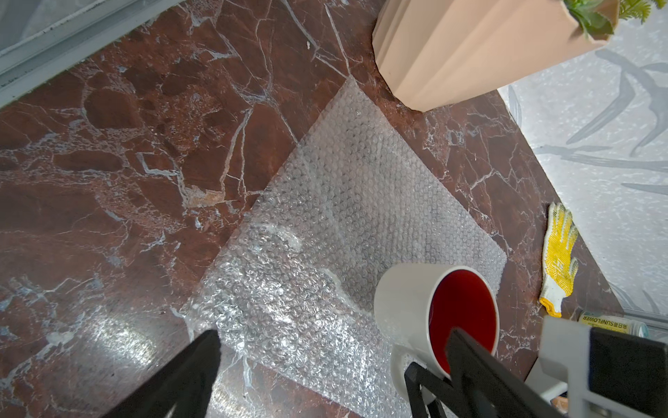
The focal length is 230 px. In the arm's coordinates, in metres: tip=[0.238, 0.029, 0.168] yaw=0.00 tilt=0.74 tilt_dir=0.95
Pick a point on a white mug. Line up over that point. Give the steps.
White mug: pixel (407, 286)
Going straight down, the gripper lands at: (258, 279)
Error right in the image ≈ 0.115 m
Error up in the image ≈ -0.003 m
Image right, in the arm's axes = (cos(yaw), sin(yaw)) = (cos(0.00), sin(0.00)) = (1.000, 0.000)
Image up, in the arm's axes = (-sin(yaw), cos(yaw)) = (0.000, 1.000)
Move = error right × image right + error up × image up = 0.115 × (1.000, 0.000) + (-0.003) × (0.000, 1.000) = (0.115, -0.003) m
Goal = tip + move = (0.238, 0.029) + (0.115, -0.003) = (0.353, 0.026) m
Distance to move = √(0.115² + (-0.003)²) = 0.115 m
Lined up to begin with (within 0.02 m)? 0.115 ≥ 0.02, so no
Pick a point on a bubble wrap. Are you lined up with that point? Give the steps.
Bubble wrap: pixel (353, 211)
Going straight down, the gripper lands at: (258, 279)
Error right in the image ≈ 0.112 m
Error up in the image ≈ 0.068 m
Image right, in the arm's axes = (cos(yaw), sin(yaw)) = (cos(0.00), sin(0.00)) = (1.000, 0.000)
Image up, in the arm's axes = (-sin(yaw), cos(yaw)) = (0.000, 1.000)
Move = error right × image right + error up × image up = 0.112 × (1.000, 0.000) + 0.068 × (0.000, 1.000) = (0.112, 0.068) m
Goal = tip + move = (0.238, 0.029) + (0.112, 0.068) = (0.350, 0.097) m
Distance to move = √(0.112² + 0.068²) = 0.131 m
Lined up (within 0.02 m)? 0.131 ≥ 0.02, so no
